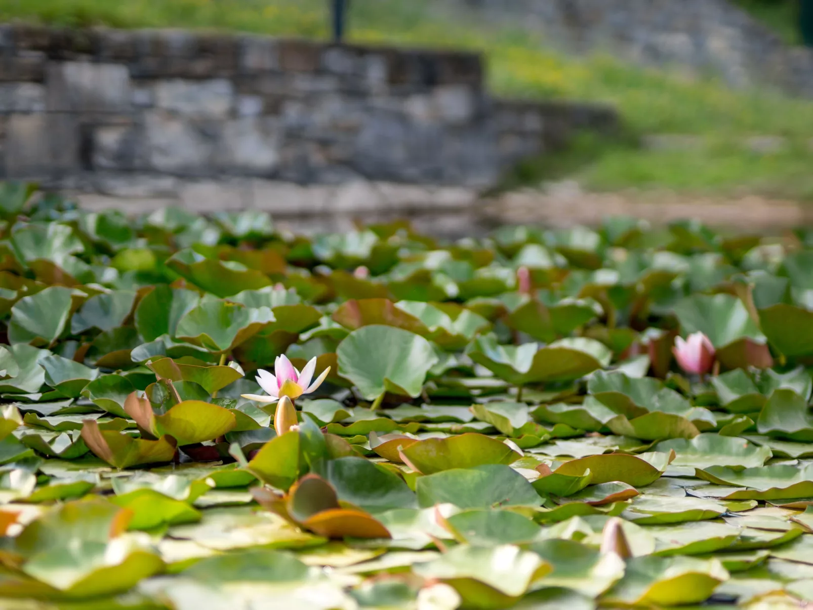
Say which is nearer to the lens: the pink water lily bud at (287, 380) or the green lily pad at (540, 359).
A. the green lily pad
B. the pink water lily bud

B.

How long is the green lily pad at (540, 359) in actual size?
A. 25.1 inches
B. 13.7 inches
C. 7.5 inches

C.

